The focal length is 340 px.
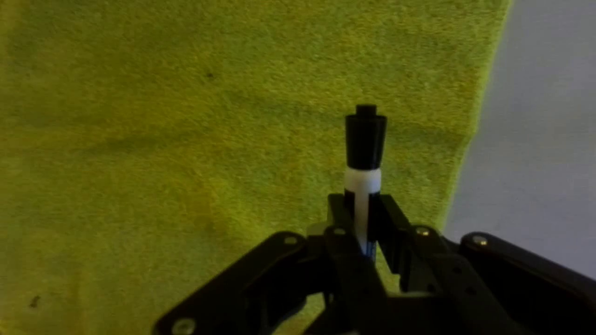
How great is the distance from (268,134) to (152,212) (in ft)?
0.33

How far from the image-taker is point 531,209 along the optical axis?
224 millimetres

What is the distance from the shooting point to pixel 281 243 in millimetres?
117

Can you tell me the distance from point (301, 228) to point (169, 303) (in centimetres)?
12.1

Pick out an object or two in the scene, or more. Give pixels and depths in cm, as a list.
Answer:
- marker (363, 180): 15.3 cm

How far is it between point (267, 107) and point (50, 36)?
0.14 metres

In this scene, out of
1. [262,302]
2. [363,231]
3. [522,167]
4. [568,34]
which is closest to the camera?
[262,302]

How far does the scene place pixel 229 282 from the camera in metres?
0.10

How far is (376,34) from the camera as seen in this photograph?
0.20 m

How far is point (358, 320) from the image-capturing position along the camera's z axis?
0.08 meters

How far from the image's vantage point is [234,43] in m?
0.20

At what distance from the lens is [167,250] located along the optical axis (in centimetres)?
24.7

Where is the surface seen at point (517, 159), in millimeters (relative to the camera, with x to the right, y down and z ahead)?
(137, -6, 215)

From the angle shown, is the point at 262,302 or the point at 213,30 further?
the point at 213,30

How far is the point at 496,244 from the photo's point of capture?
0.385 ft

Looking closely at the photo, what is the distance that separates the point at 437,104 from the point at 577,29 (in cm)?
8.5

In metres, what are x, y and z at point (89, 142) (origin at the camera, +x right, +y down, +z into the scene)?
(-0.140, -0.018, 0.228)

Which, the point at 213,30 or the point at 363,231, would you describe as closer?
the point at 363,231
